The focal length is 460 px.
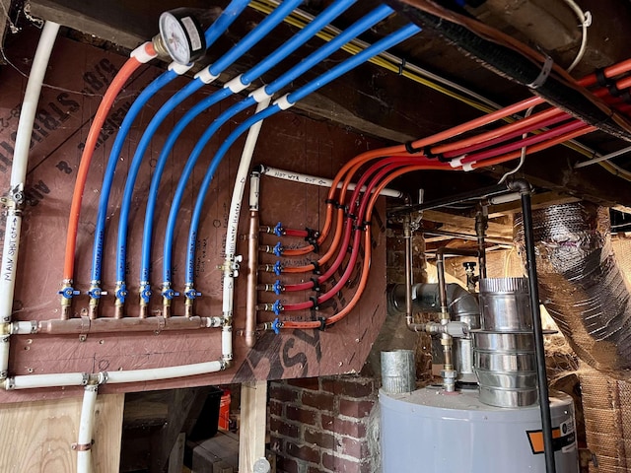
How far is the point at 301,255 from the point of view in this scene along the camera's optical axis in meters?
1.36

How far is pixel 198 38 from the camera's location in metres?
0.75

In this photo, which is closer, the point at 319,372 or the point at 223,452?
the point at 319,372

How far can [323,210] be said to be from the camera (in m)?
1.44

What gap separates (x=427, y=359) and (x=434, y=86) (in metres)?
1.33

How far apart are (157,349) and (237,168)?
1.66ft

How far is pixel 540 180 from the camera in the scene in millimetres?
1600

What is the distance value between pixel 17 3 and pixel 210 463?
82.7 inches

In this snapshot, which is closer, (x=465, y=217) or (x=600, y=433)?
(x=465, y=217)

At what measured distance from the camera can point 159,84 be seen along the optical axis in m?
0.88

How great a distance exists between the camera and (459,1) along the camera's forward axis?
66 cm

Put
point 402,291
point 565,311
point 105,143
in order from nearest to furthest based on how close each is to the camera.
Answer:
point 105,143, point 402,291, point 565,311

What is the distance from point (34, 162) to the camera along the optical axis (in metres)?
0.95

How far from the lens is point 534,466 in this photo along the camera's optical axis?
121cm

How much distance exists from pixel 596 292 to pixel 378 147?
3.94 feet

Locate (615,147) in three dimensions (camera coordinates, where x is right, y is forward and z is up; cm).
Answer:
(113, 173, 34)

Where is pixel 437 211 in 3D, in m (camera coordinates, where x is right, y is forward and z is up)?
(0.55, 2.08, 0.11)

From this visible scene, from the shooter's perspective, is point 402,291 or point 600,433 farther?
point 600,433

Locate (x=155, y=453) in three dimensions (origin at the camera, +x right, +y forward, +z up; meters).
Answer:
(-0.85, 2.42, -1.15)

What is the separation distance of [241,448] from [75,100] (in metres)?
1.03

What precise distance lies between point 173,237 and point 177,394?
1.63 meters

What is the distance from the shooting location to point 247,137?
3.87ft

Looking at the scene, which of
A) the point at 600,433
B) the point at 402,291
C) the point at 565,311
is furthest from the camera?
the point at 600,433
